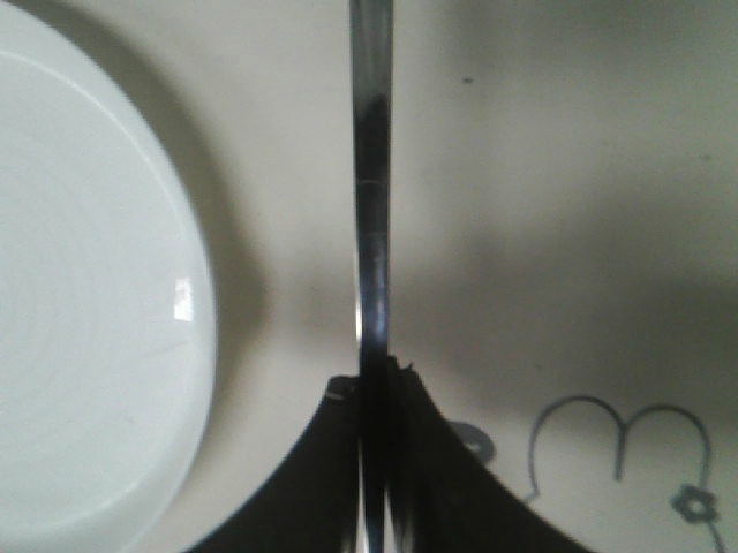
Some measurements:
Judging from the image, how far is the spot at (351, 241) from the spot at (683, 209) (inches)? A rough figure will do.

4 in

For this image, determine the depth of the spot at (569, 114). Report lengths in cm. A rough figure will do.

15 cm

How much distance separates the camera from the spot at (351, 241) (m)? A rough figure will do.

0.17 m

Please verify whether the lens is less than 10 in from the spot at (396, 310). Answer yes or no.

Yes

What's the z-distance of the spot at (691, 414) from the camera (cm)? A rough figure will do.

16 cm

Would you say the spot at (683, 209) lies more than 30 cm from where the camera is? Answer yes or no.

No

